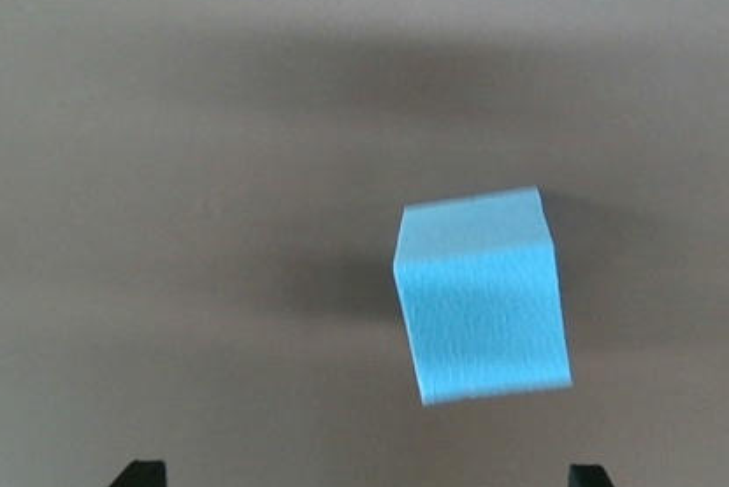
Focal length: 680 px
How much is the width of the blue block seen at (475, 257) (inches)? 2.2 inches.
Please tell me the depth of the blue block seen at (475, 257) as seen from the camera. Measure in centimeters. 23.6 centimeters.
